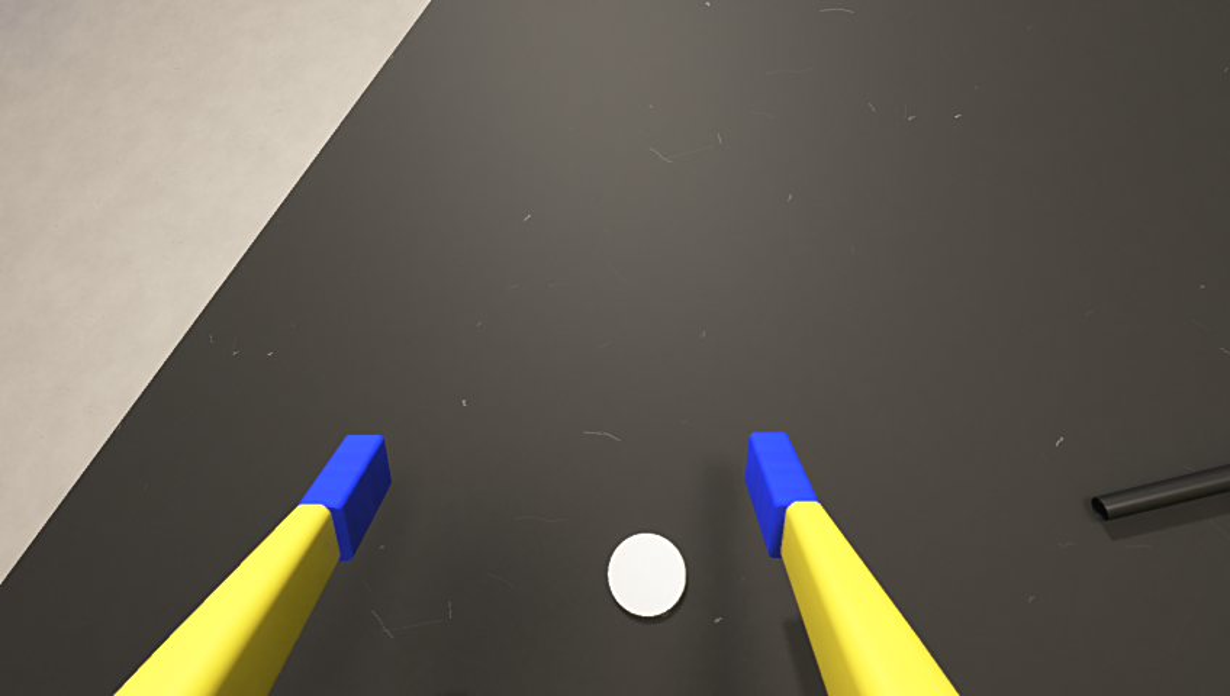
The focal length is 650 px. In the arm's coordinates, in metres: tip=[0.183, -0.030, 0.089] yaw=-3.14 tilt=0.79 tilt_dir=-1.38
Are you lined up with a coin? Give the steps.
Coin: pixel (647, 574)
Going straight down, the gripper lands at: (603, 484)
Offset right in the picture ≈ 0.012 m
Offset up in the picture ≈ -0.024 m
Picture right, in the arm's axes = (cos(yaw), sin(yaw)) = (cos(-3.14), sin(-3.14)) = (-1.000, -0.002)
Picture up, in the arm's axes = (-sin(yaw), cos(yaw)) = (0.002, -1.000)
Move = offset right · picture right + offset up · picture up = 0.012 · (-1.000, -0.002) + (-0.024) · (0.002, -1.000) = (-0.012, 0.024) m
Goal = tip + move = (0.183, -0.030) + (-0.012, 0.024) = (0.171, -0.006) m
Distance to move = √((-0.012)² + 0.024²) = 0.027 m
Lined up (within 0.02 m)? 0.027 ≥ 0.02, so no
